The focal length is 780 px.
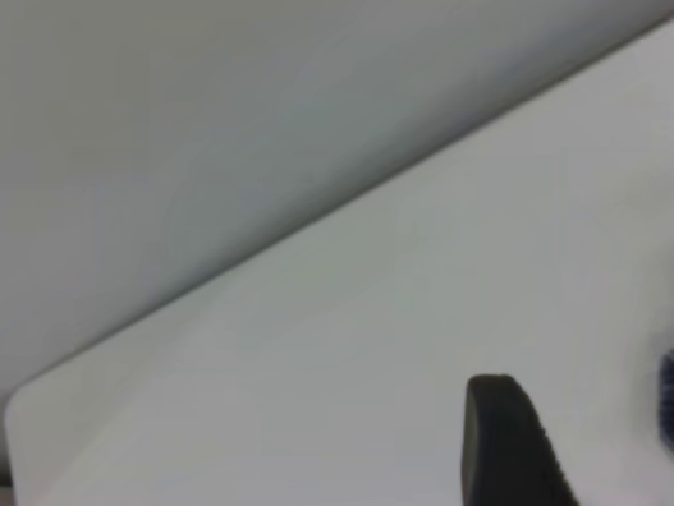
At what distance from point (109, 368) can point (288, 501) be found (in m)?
0.234

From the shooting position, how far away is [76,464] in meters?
0.663

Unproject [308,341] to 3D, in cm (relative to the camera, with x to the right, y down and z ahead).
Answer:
(-2.2, 6.9, 60.7)

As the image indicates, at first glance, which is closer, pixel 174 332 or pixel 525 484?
pixel 525 484

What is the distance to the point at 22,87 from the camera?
436 mm

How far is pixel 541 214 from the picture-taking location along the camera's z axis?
561mm

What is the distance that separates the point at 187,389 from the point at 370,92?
0.925ft

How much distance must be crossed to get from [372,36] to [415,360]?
0.744 feet

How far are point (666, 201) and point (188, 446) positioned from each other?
393 mm

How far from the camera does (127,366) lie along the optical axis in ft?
2.254

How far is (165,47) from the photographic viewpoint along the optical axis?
468 millimetres

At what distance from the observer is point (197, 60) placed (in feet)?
1.589

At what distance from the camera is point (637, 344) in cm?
48.9

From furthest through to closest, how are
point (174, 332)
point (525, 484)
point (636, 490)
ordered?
point (174, 332)
point (636, 490)
point (525, 484)

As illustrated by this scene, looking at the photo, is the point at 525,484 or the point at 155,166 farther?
the point at 155,166

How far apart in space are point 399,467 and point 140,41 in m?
0.315

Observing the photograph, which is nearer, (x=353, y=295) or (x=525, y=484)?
(x=525, y=484)

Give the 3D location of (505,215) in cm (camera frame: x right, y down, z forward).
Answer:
(12.3, -2.8, 57.4)

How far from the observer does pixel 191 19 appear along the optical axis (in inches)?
18.07

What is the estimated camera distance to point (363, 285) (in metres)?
0.605

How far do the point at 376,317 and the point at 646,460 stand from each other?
0.209m

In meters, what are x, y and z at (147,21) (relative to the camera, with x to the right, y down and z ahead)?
(-0.108, -0.132, 0.446)

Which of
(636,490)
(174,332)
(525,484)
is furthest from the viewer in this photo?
(174,332)
